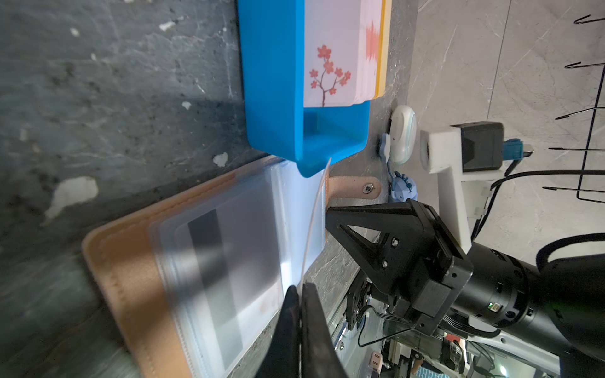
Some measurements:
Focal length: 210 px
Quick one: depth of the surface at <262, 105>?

~96 mm.

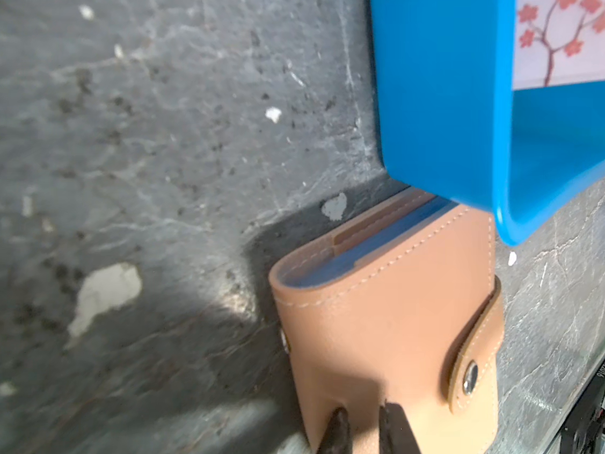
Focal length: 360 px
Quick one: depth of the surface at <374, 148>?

~97 mm.

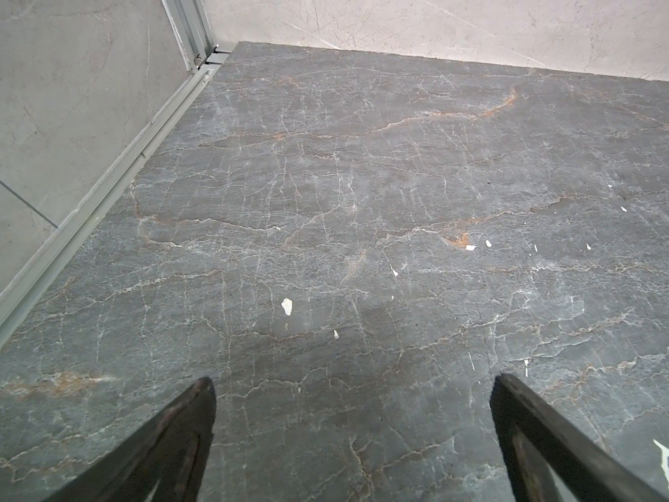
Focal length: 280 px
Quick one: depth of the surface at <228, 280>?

~184 mm.

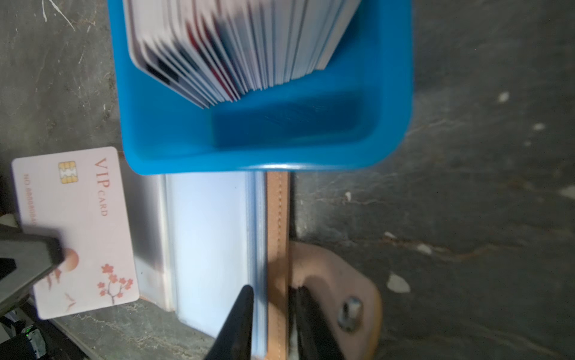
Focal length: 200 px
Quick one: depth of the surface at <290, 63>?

~71 mm.

